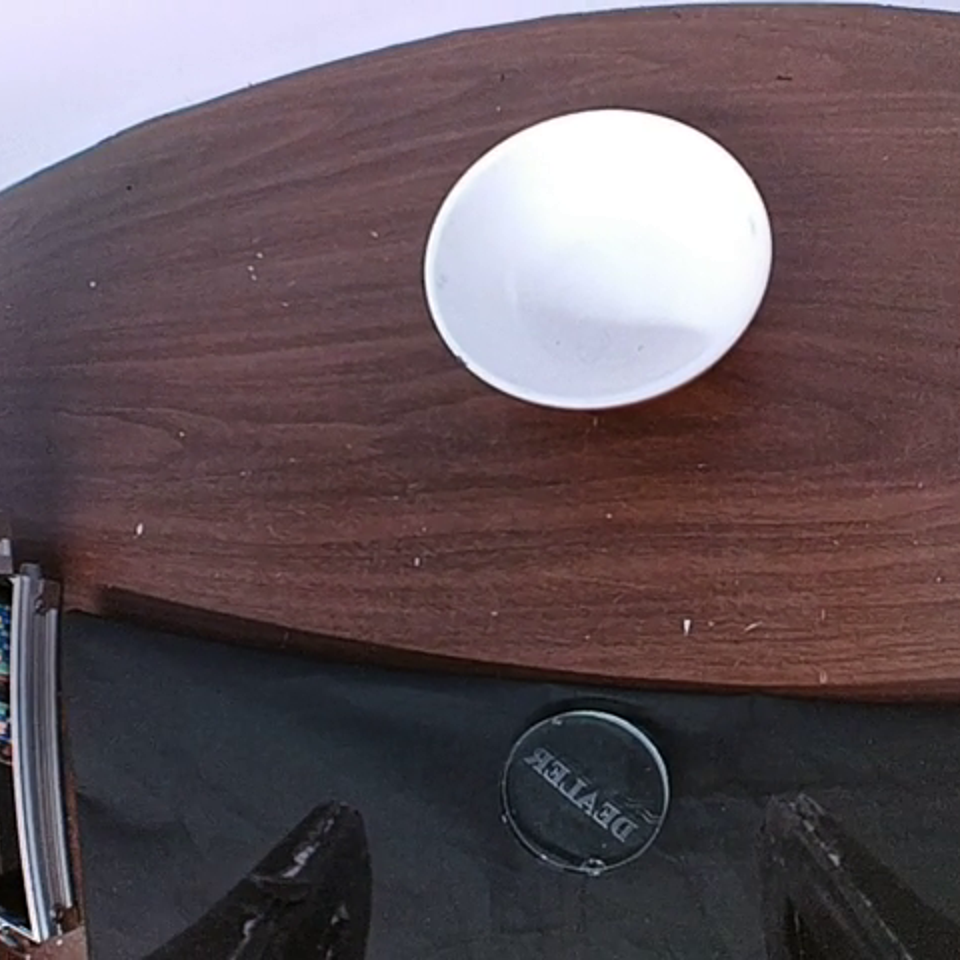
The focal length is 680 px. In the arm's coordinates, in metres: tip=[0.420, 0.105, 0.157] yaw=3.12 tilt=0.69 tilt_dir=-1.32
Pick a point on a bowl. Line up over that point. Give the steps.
Bowl: pixel (603, 249)
Where the gripper would land: (646, 732)
Gap right in the image ≈ -0.007 m
Gap up in the image ≈ 0.177 m
Image right, in the arm's axes = (cos(yaw), sin(yaw)) = (cos(3.12), sin(3.12)) = (-1.000, 0.022)
Image up, in the arm's axes = (-sin(yaw), cos(yaw)) = (-0.022, -1.000)
Move = gap right · image right + gap up · image up = -0.007 · (-1.000, 0.022) + 0.177 · (-0.022, -1.000) = (0.003, -0.177) m
Goal = tip + move = (0.420, 0.105) + (0.003, -0.177) = (0.423, -0.072) m
Length of the move = √(0.003² + (-0.177)²) = 0.177 m
Lined up already (within 0.02 m)? 0.177 ≥ 0.02, so no
